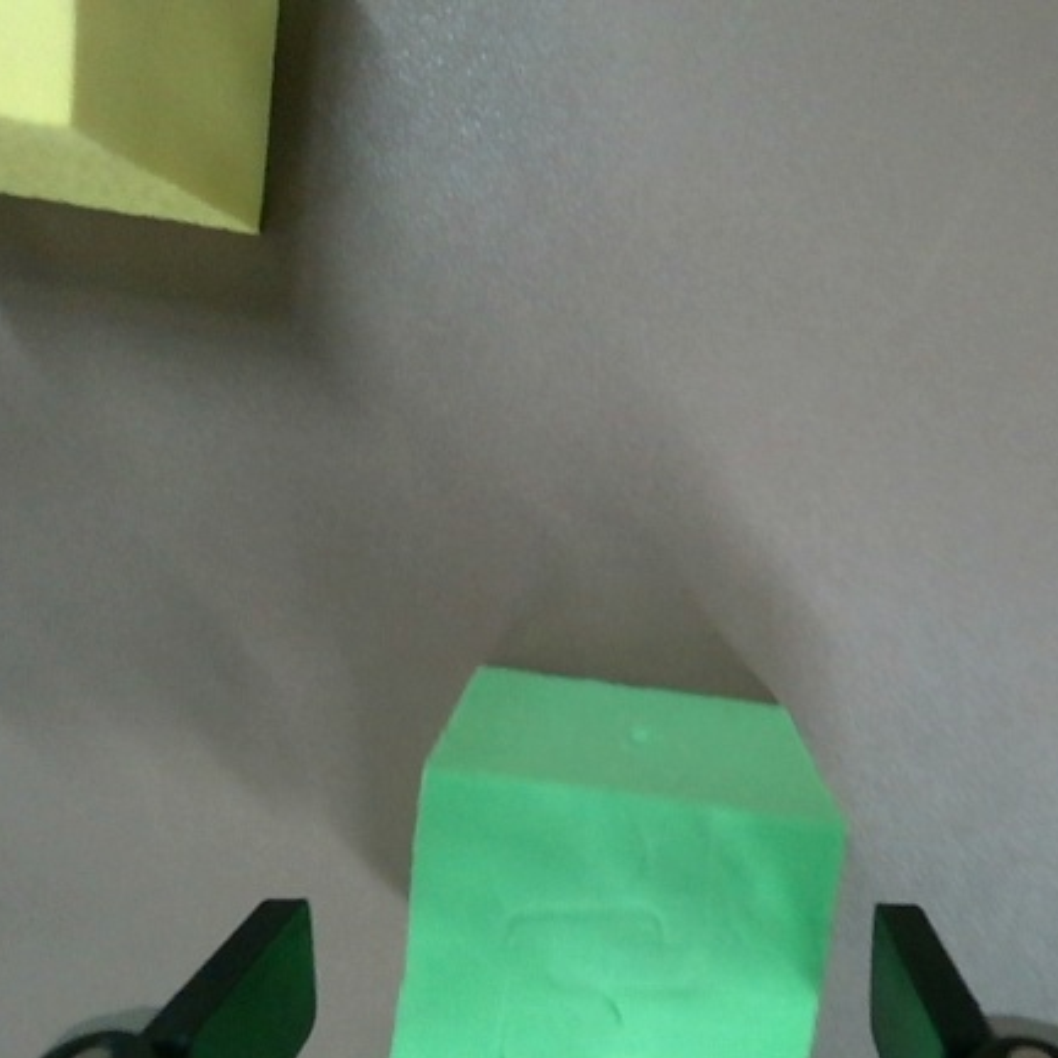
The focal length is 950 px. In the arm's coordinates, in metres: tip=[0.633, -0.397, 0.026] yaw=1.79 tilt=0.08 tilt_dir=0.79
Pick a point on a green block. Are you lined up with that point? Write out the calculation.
Green block: pixel (630, 851)
Where the gripper would land: (592, 956)
Gap right in the image ≈ 0.007 m
Gap up in the image ≈ 0.031 m
Image right, in the arm's axes = (cos(yaw), sin(yaw)) = (cos(1.79), sin(1.79)) = (-0.217, 0.976)
Image up, in the arm's axes = (-sin(yaw), cos(yaw)) = (-0.976, -0.217)
Move = gap right · image right + gap up · image up = 0.007 · (-0.217, 0.976) + 0.031 · (-0.976, -0.217) = (-0.032, 0.000) m
Goal = tip + move = (0.633, -0.397) + (-0.032, 0.000) = (0.601, -0.397) m
Length of the move = √((-0.032)² + 0.000²) = 0.032 m
Lined up (within 0.02 m)? 0.032 ≥ 0.02, so no
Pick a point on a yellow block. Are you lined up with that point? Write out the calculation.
Yellow block: pixel (101, 104)
Where the gripper would land: (592, 956)
Gap right in the image ≈ -0.059 m
Gap up in the image ≈ 0.132 m
Image right, in the arm's axes = (cos(yaw), sin(yaw)) = (cos(1.79), sin(1.79)) = (-0.217, 0.976)
Image up, in the arm's axes = (-sin(yaw), cos(yaw)) = (-0.976, -0.217)
Move = gap right · image right + gap up · image up = -0.059 · (-0.217, 0.976) + 0.132 · (-0.976, -0.217) = (-0.116, -0.086) m
Goal = tip + move = (0.633, -0.397) + (-0.116, -0.086) = (0.517, -0.483) m
Length of the move = √((-0.116)² + (-0.086)²) = 0.144 m
Lined up (within 0.02 m)? 0.144 ≥ 0.02, so no
